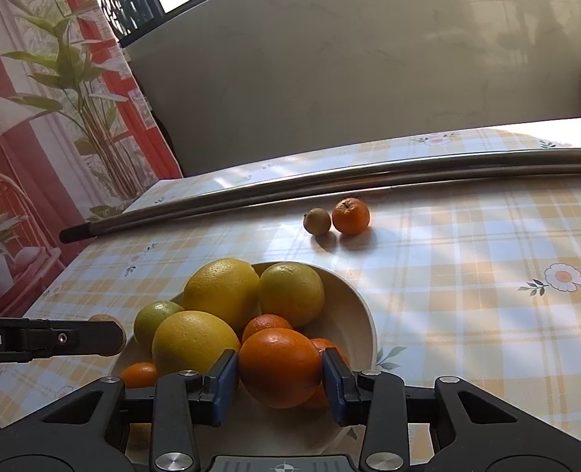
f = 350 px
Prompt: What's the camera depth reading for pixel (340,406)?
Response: 3.6 in

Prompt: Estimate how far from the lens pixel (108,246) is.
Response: 21.3 in

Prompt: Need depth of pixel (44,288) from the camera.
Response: 31.2 in

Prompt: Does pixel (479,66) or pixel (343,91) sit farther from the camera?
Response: pixel (343,91)

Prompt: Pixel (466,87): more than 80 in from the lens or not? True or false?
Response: false

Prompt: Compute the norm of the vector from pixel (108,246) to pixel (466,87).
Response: 53.7 in

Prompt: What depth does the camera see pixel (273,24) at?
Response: 52.8 in

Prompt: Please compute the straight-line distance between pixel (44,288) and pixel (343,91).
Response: 51.9 in

